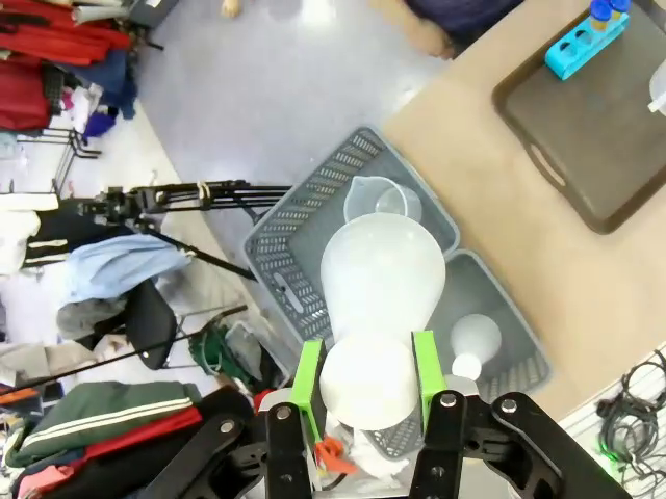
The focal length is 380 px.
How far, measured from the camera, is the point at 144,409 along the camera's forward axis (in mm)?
1104

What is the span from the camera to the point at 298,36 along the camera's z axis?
1683mm

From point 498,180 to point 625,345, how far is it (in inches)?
13.97

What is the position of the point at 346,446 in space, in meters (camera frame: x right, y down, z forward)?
(0.048, 0.903, 1.632)

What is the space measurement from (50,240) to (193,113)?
1.10 m

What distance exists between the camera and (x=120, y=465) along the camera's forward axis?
966 millimetres

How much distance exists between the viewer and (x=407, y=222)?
0.23 metres

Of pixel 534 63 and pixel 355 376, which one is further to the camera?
pixel 534 63

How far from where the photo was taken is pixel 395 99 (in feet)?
4.97

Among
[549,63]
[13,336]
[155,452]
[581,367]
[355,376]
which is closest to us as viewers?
[355,376]

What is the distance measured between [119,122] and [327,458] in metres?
2.65

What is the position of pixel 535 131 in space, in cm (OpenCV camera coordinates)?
(31.4, -19.5, 51.6)

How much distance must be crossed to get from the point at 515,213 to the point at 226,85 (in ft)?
6.08

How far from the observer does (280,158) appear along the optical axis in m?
1.80

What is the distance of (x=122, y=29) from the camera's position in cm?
196.0

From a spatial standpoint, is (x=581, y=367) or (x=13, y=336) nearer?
(x=581, y=367)

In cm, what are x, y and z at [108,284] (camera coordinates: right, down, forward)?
(-112.5, 14.2, 163.8)

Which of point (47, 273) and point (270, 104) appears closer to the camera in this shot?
point (270, 104)

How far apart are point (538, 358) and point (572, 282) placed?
133mm

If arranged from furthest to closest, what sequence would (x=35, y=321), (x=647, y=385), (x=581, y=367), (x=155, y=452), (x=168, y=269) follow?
(x=35, y=321) > (x=168, y=269) > (x=155, y=452) > (x=647, y=385) > (x=581, y=367)

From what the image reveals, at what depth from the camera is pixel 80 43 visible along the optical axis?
1661mm

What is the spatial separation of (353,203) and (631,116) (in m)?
0.48

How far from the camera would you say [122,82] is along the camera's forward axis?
2.06 m
